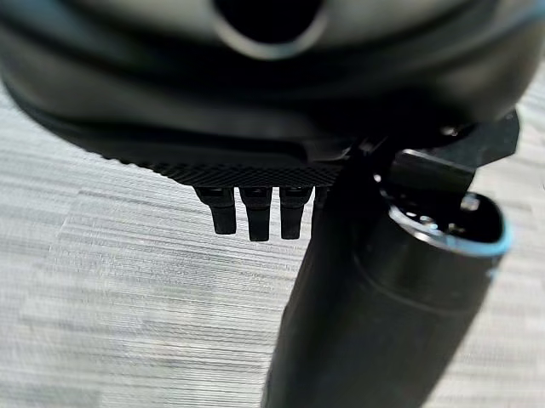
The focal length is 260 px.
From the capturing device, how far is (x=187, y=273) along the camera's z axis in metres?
0.522

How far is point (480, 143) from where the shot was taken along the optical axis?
5.7cm

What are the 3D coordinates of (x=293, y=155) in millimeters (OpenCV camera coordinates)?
(2, -15, 67)

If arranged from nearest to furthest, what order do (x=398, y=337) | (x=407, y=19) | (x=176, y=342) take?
(x=407, y=19) < (x=398, y=337) < (x=176, y=342)

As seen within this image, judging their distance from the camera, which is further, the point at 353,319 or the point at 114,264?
the point at 114,264

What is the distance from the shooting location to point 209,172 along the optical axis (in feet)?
0.252

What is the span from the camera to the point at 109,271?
501 mm

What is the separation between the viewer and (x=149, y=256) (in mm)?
519

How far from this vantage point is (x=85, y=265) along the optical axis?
19.60 inches

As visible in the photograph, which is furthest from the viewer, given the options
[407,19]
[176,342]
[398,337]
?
[176,342]

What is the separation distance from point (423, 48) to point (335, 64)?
1.5 centimetres

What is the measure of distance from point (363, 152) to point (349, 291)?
0.035 m

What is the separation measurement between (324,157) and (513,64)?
0.041 meters

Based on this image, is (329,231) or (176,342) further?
(176,342)

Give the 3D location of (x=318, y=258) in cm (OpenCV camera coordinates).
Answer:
(1.0, 1.3, 7.5)

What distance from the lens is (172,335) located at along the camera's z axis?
0.490 m

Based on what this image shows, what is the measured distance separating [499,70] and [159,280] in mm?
566

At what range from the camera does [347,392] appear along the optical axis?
7.5 cm

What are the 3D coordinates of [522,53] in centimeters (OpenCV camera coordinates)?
(4.5, -3.1, 4.9)

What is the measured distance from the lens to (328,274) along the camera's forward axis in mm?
69

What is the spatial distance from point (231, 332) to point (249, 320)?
0.136 ft

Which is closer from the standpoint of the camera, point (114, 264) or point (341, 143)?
point (341, 143)
